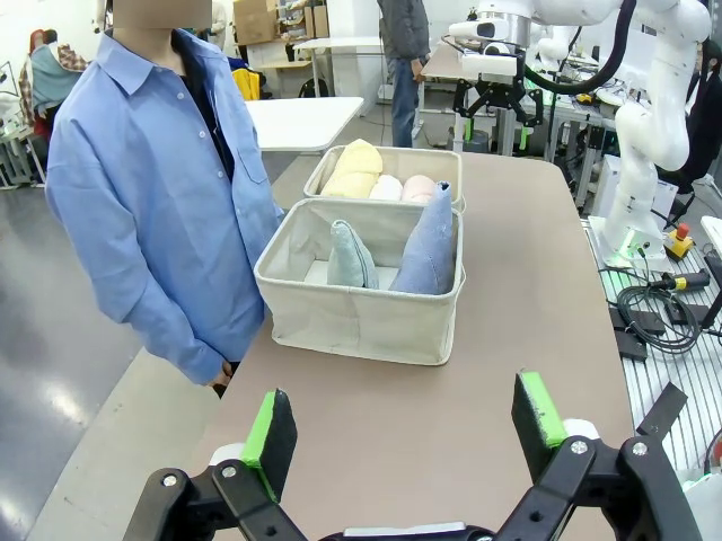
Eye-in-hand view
Pixel x=689, y=299 has a depth from the camera of 0.8 metres.
The segment joining pixel x=689, y=299 and pixel x=269, y=23 has a length of 4.3 metres.
In camera coordinates, pixel x=219, y=223 has a depth of 0.7 metres.
